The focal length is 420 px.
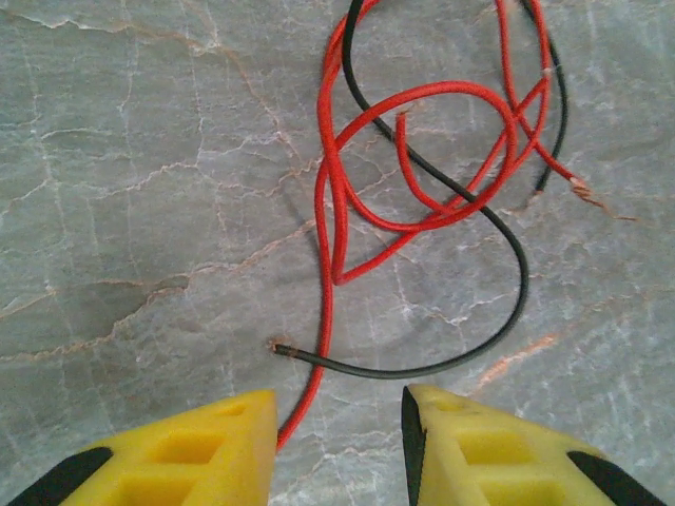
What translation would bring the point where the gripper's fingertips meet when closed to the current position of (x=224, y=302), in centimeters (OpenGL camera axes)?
(-3.6, 1.9, -4.1)

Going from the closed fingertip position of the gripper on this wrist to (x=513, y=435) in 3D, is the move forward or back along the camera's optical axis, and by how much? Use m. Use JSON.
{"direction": "back", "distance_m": 0.025}

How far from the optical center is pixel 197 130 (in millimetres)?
135

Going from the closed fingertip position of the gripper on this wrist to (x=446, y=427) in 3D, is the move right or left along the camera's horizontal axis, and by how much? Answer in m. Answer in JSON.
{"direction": "right", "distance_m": 0.018}

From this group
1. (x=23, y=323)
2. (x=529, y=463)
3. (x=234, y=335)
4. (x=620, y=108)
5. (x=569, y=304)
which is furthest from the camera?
(x=620, y=108)

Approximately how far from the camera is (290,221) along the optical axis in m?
0.147

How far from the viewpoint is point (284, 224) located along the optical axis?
0.478 feet

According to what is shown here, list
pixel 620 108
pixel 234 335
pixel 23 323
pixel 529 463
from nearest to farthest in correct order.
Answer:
pixel 529 463
pixel 23 323
pixel 234 335
pixel 620 108

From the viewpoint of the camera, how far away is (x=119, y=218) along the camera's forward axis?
123 millimetres

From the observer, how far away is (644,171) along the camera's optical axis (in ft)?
0.801

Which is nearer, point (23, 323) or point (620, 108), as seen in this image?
point (23, 323)

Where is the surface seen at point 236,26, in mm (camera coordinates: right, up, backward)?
(-33, 79, -143)

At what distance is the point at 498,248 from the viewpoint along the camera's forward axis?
18.8cm

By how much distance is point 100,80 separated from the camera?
0.406ft

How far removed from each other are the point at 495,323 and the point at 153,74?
0.165 meters

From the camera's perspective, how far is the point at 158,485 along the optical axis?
0.060 m

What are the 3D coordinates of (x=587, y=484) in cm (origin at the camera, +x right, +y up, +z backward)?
(3.4, -3.1, -5.5)

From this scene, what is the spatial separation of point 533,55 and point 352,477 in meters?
0.213

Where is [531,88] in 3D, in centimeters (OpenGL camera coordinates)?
(10.0, 8.3, -20.6)

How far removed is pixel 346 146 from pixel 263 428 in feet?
0.358

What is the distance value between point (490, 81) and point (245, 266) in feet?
0.477

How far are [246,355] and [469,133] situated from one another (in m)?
0.135

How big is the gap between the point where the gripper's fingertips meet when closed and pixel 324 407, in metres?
0.057

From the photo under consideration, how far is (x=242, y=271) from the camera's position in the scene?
0.453ft

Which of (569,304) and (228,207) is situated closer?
(228,207)

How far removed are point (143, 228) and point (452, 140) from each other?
130mm

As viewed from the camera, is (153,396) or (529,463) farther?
(153,396)
